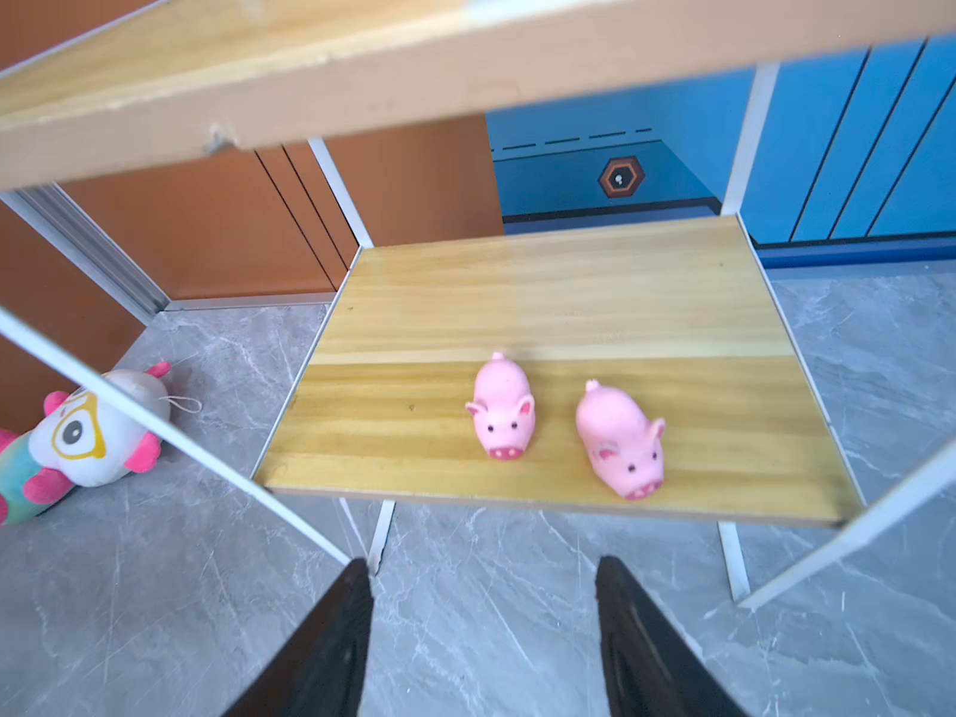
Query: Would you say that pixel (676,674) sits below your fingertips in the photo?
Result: Yes
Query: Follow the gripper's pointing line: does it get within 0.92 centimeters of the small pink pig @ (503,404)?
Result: No
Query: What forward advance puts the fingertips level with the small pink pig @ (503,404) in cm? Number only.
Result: 9.8
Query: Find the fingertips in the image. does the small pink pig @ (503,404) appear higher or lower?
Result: Higher
